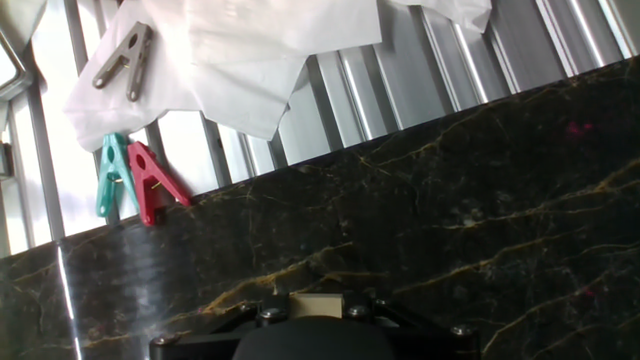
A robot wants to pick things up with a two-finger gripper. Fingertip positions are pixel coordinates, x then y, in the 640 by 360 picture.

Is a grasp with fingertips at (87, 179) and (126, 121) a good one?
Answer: No

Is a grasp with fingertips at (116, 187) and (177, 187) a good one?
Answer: No

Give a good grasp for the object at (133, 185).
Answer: [[127, 208], [168, 150]]

